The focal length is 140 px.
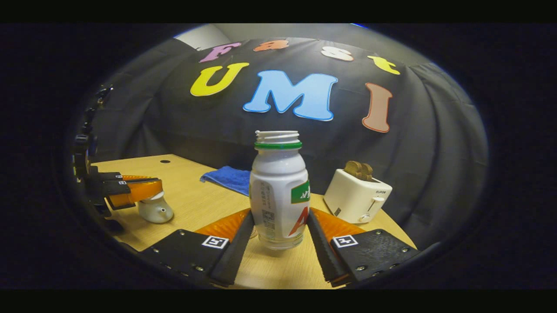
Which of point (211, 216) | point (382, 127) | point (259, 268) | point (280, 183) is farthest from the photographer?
point (382, 127)

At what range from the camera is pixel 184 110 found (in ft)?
2.096

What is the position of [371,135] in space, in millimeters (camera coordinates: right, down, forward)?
(370, -151, 442)

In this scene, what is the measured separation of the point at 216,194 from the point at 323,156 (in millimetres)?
399

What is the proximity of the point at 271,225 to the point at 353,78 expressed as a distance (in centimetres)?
65.6

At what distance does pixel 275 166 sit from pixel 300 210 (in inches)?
1.95

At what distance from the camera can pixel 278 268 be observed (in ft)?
0.513

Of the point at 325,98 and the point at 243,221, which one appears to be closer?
the point at 243,221

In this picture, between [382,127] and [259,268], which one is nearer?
[259,268]

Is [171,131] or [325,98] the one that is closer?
[325,98]

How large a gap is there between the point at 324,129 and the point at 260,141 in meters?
0.449

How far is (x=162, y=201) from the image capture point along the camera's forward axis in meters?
0.188

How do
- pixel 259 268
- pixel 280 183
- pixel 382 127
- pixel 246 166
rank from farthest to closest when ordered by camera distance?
pixel 246 166 → pixel 382 127 → pixel 259 268 → pixel 280 183

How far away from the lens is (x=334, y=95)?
17.60 inches

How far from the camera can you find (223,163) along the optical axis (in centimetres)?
64.9

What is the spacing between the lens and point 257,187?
0.113 m

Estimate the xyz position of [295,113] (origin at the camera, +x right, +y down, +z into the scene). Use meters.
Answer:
(0.079, -0.244, 0.503)

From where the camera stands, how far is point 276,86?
1.635ft

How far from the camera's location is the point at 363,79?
0.395m

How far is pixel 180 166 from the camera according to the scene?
1.804ft

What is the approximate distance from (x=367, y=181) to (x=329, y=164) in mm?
214

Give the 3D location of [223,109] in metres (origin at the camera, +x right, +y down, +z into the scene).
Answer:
(-0.242, -0.323, 0.582)

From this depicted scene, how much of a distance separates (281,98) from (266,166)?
510mm
